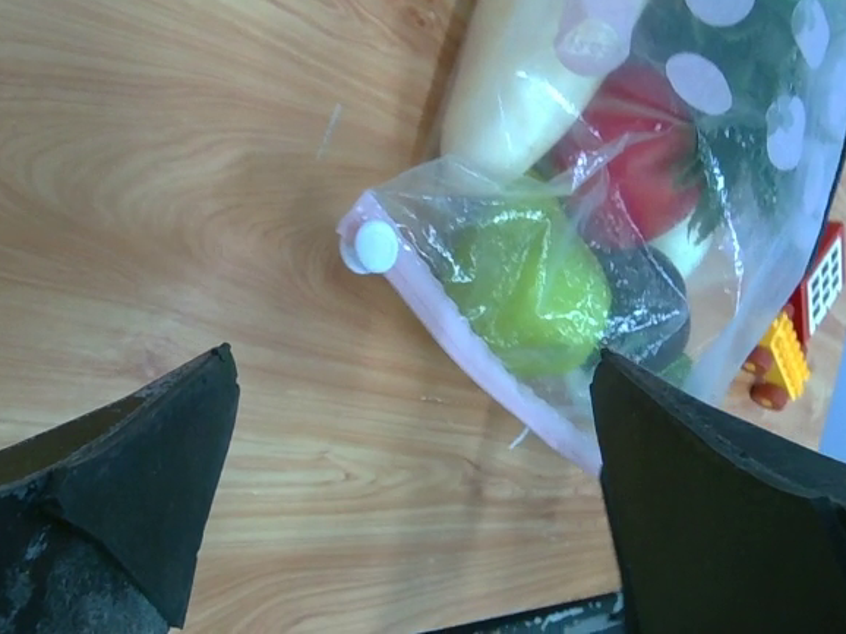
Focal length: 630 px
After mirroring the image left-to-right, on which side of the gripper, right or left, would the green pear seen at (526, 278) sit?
left

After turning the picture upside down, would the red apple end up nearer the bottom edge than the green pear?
yes

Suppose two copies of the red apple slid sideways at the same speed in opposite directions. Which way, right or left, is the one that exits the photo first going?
right

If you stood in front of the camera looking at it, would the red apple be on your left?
yes

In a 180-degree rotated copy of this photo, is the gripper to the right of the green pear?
yes

